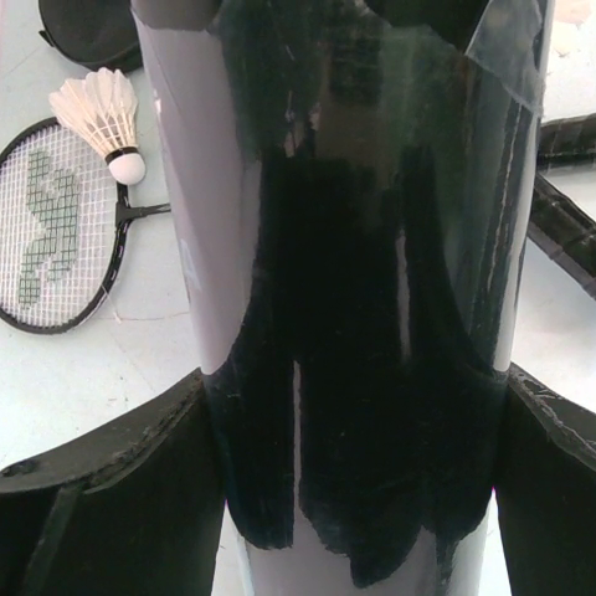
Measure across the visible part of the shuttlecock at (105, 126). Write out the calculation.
Real size ≈ 5.3 cm
Endpoints: (89, 143), (135, 97)
Size in pixels = √((135 - 89)² + (143 - 97)²) = 65 px
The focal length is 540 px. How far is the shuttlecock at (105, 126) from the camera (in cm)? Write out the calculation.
Depth = focal length × real size / size in pixels = 540 × 5.3 / 65 = 44.0 cm
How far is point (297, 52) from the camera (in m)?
0.062
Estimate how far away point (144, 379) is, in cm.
42.4
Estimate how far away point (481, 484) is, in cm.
11.0
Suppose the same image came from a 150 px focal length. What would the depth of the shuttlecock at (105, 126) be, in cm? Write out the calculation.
Depth = focal length × real size / size in pixels = 150 × 5.3 / 65 = 12.2 cm
